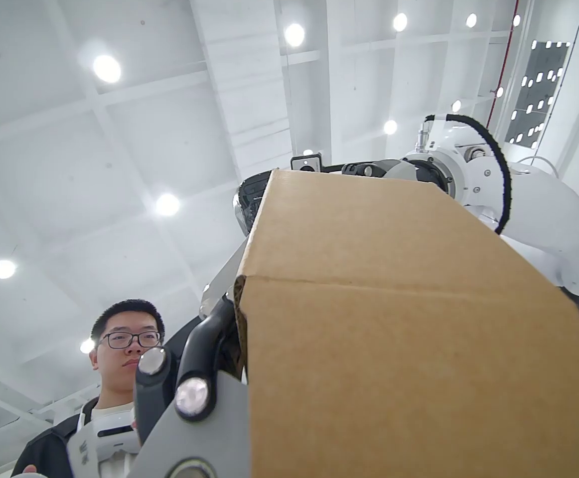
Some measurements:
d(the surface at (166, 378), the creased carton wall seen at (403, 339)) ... 6 centimetres
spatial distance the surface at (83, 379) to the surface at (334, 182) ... 675 centimetres
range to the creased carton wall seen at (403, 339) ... 5 centimetres
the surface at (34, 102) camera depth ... 255 centimetres
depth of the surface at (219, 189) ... 409 centimetres
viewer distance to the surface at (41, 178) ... 295 centimetres
